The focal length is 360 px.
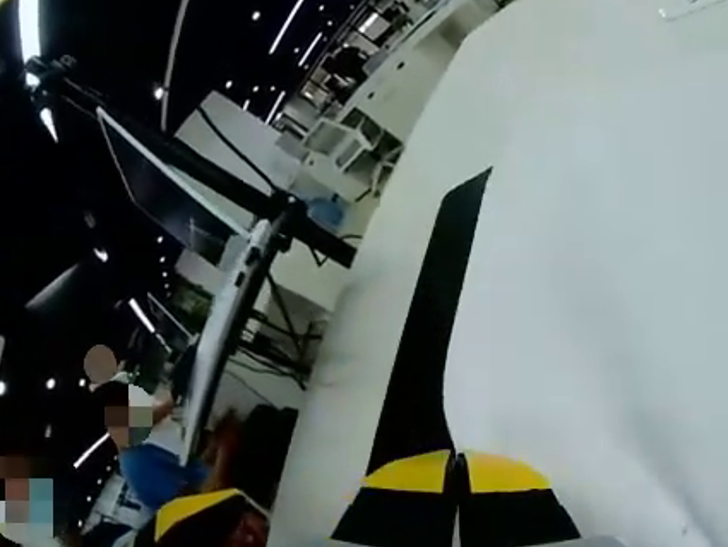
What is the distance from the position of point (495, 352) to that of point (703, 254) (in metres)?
0.117

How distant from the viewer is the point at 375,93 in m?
2.420

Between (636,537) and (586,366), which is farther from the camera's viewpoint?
(586,366)

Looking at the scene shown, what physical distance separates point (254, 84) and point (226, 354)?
592.5 centimetres

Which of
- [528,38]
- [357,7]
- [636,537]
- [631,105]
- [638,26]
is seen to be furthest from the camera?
[357,7]

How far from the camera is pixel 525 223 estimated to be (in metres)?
0.214

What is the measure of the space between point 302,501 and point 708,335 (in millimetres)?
344

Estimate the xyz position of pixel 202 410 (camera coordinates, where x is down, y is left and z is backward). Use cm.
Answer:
(12.9, 16.8, -31.9)

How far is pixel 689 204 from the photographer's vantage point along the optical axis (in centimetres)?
10.9

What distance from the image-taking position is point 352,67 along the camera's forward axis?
14.494ft

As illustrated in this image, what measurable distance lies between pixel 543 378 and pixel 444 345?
0.288 feet

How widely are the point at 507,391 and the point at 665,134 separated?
0.550 feet

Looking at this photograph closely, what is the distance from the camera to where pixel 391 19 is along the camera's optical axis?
4.833 m

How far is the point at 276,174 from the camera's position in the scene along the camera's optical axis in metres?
4.409

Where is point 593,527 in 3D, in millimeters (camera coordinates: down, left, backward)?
(91, -76, -85)

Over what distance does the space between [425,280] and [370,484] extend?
222 mm

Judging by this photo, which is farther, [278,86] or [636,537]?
[278,86]

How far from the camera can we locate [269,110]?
540.0cm

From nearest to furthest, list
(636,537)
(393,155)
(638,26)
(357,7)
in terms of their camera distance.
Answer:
1. (636,537)
2. (638,26)
3. (393,155)
4. (357,7)

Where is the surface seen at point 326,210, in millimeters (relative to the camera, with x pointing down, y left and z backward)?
(-673, 417, -3833)

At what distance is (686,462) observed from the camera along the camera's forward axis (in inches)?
2.69

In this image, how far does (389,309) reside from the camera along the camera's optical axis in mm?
325
